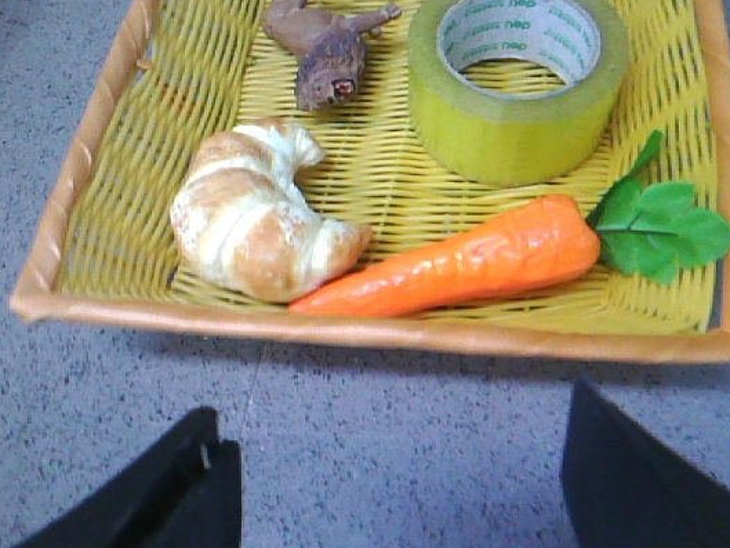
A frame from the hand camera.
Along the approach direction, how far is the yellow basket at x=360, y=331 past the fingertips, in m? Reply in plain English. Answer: Projected onto the approach axis, the distance from the fingertips to the yellow basket at x=360, y=331 comes to 0.133 m.
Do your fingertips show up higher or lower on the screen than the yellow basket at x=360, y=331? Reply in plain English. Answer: The fingertips are lower in the shot.
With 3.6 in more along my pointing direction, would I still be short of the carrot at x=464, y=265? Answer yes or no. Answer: Yes
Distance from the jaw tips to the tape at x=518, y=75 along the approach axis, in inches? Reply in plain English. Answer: The gripper's remaining advance to be level with the tape at x=518, y=75 is 12.4 in.
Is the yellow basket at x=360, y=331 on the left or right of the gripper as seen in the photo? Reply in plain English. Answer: Relative to the gripper, the yellow basket at x=360, y=331 is on the left.
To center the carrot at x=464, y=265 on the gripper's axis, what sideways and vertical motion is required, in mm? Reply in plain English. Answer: To line the gripper up with the carrot at x=464, y=265 in its own frame, it should move 31 mm to the right and 35 mm down.
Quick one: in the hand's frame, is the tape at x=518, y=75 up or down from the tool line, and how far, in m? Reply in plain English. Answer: The up/down move of the end effector in its own frame that lines it up with the tape at x=518, y=75 is 0.035 m up.
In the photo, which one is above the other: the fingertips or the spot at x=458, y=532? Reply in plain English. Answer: In the photo, the fingertips are above the spot at x=458, y=532.
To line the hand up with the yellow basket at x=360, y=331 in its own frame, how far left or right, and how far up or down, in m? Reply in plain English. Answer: In the gripper's own frame, pointing the fingers straight at the yellow basket at x=360, y=331 calls for a shift of 0.013 m to the left and 0.043 m down.
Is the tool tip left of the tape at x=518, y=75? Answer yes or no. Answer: Yes
